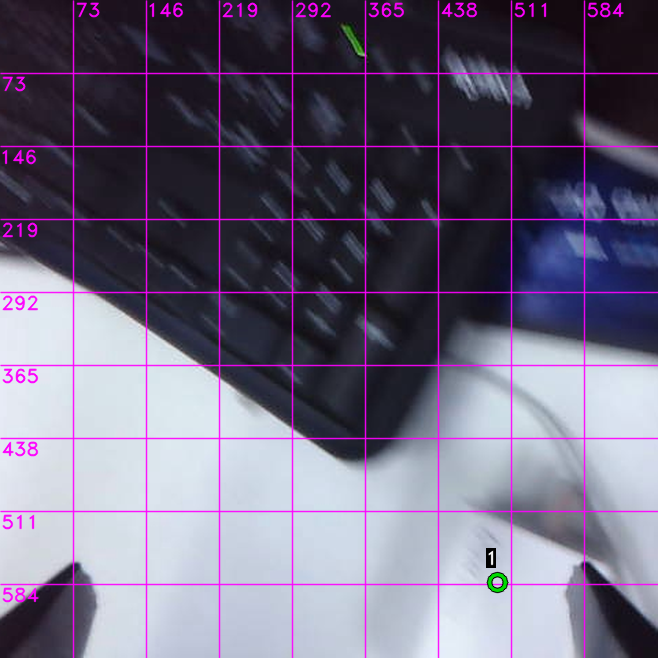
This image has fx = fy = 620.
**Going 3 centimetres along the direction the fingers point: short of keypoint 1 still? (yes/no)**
yes

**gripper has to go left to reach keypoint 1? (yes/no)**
no

